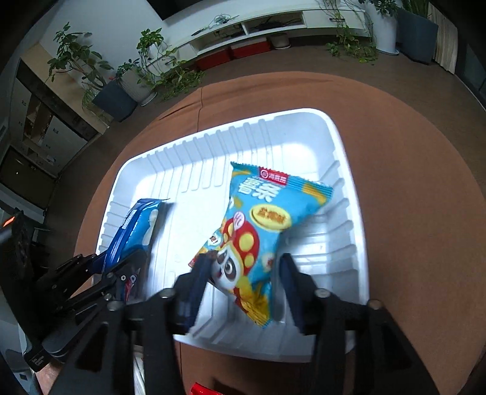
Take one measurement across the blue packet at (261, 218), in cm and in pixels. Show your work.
Actual size ~ 8.6 cm
Opposite edges: (226, 292), (284, 173)
Size in the image = sqrt((284 - 226)**2 + (292 - 173)**2) = 132 px
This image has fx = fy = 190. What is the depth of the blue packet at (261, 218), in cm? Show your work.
Depth = focal length * actual size / size in the image = 190 * 8.6 / 132 = 12.4 cm
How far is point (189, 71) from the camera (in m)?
1.407
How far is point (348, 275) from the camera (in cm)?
10.3
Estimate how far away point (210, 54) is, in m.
1.293
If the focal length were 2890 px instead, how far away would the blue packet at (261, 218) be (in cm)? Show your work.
Depth = focal length * actual size / size in the image = 2890 * 8.6 / 132 = 188.3 cm
